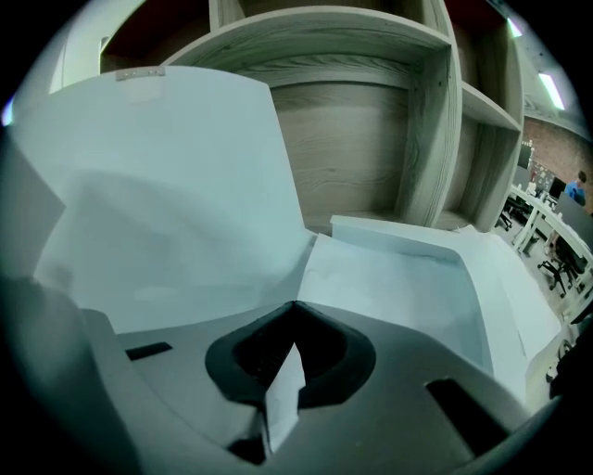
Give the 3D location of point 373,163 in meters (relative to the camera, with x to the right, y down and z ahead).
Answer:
(0.166, -0.153, 0.261)

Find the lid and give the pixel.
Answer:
[167, 185]

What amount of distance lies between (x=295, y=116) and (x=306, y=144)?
5.9cm

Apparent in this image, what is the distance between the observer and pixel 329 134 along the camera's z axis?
238mm

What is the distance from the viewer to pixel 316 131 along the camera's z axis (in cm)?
23.6

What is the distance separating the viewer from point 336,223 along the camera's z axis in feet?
0.685

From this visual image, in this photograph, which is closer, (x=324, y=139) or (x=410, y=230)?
(x=410, y=230)

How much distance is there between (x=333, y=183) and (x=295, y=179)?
0.282 feet

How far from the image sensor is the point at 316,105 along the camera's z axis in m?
0.204

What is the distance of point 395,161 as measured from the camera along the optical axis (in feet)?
0.818

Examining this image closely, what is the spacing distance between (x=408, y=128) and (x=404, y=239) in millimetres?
246

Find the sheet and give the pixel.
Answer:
(390, 288)

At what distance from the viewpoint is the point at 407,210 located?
26.2cm

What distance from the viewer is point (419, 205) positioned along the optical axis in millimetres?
220

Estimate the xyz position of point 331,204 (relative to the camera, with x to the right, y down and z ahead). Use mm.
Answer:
(83, -73, 330)

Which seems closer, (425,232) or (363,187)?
(425,232)

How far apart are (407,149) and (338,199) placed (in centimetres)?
19.3

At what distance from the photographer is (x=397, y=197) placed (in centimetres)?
29.4
